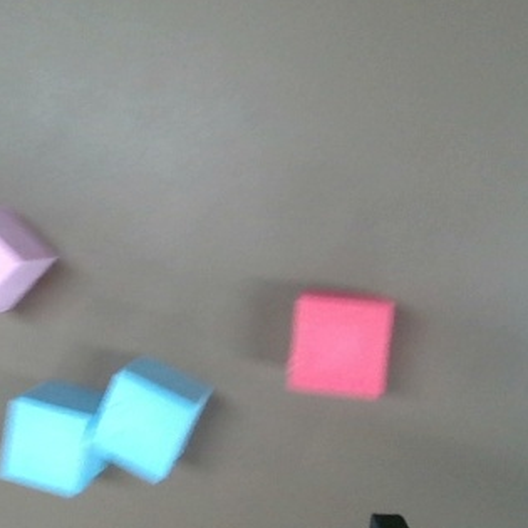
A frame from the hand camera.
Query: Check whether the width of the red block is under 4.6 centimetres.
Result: no
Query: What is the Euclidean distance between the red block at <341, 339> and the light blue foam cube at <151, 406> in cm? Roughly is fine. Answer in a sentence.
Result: The red block at <341, 339> and the light blue foam cube at <151, 406> sit about 14 centimetres from each other.
